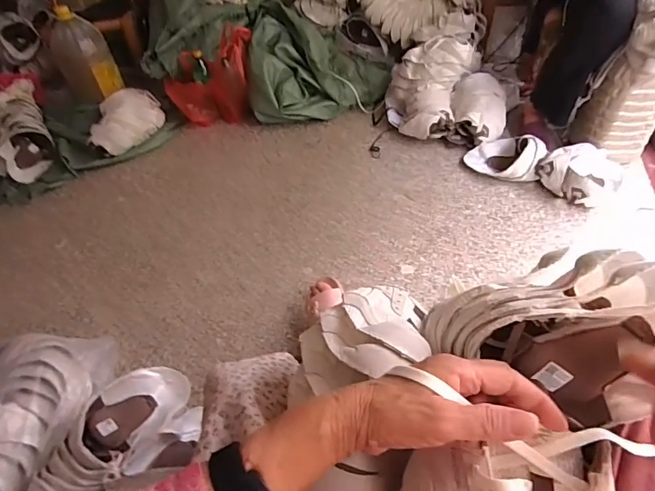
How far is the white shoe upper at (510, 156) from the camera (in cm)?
133.0
